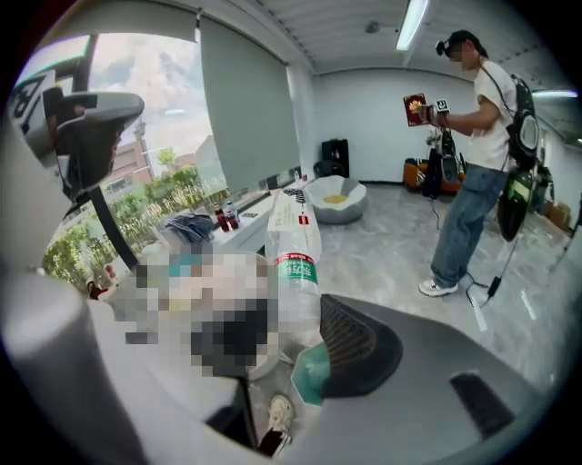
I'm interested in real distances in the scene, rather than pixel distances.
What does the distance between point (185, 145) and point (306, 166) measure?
1.983m

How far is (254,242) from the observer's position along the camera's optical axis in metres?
1.143

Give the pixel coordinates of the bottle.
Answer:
(296, 244)

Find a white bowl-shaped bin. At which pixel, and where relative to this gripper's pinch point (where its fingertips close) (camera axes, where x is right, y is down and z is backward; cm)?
[334,198], offset (51.1, -45.9, -159.3)

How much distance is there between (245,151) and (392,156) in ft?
9.564

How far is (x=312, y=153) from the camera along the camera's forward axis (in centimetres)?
226.1

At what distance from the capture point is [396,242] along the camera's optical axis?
111.2 cm

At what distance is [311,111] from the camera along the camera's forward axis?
6.763 ft

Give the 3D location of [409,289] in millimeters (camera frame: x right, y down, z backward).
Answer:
(757, 391, -708)

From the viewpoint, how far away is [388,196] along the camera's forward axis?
6.896 feet

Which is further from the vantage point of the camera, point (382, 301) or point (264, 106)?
point (264, 106)

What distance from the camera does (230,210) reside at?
3.207ft

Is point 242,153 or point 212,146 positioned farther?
point 242,153

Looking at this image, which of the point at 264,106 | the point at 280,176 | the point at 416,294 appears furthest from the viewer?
the point at 280,176

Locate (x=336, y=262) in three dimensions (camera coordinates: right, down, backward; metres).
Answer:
(0.333, 0.259, -1.072)

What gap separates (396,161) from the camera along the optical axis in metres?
2.359

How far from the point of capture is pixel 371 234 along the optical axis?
1.293 metres

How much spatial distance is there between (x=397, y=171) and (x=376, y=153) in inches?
24.11

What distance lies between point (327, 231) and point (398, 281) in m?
0.866
